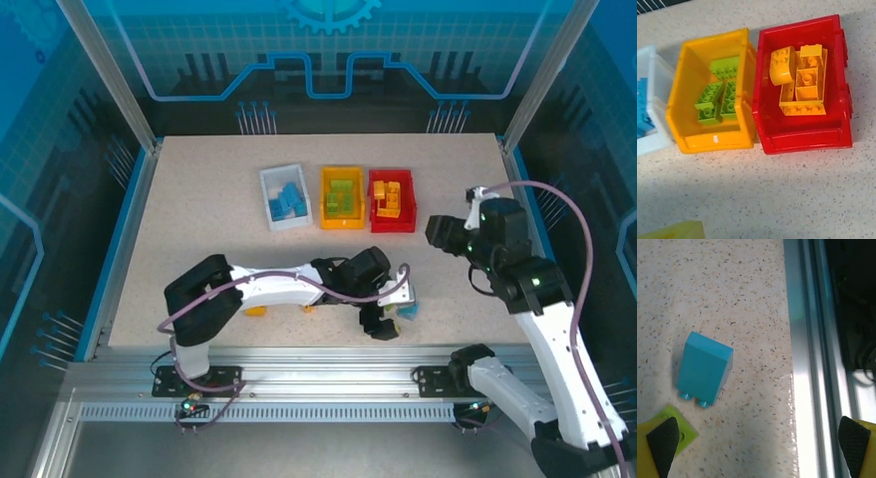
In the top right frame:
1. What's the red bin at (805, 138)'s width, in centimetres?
Around 12.0 centimetres
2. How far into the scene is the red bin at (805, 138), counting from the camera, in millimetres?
Around 374 millimetres
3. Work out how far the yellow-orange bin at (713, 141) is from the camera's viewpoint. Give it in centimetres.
Around 42.0 centimetres
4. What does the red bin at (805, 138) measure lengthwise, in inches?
Around 7.3 inches
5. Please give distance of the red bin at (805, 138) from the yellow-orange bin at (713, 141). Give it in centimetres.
Around 13.9 centimetres
